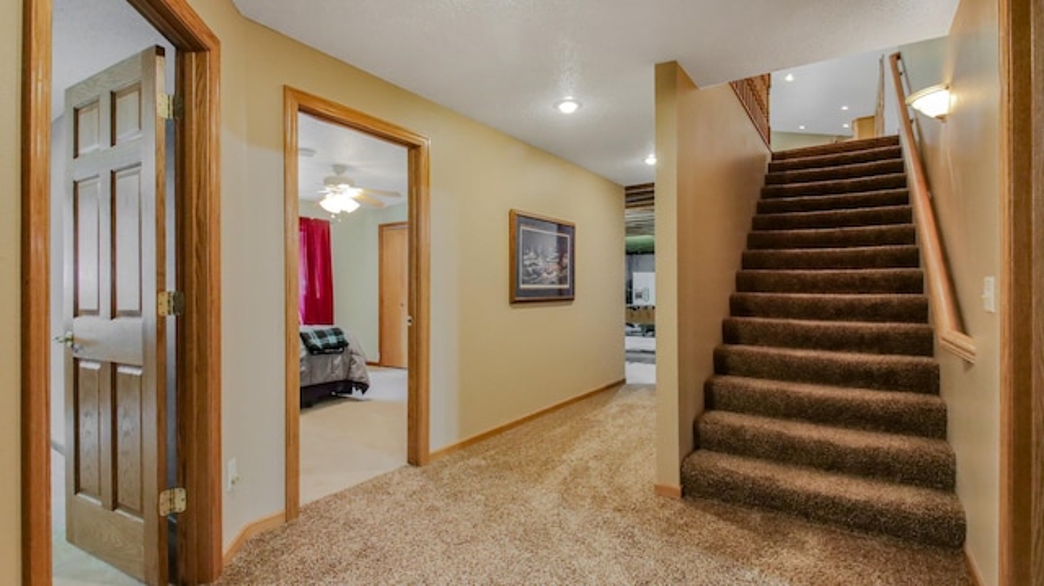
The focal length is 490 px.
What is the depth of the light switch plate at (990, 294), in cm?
166.7
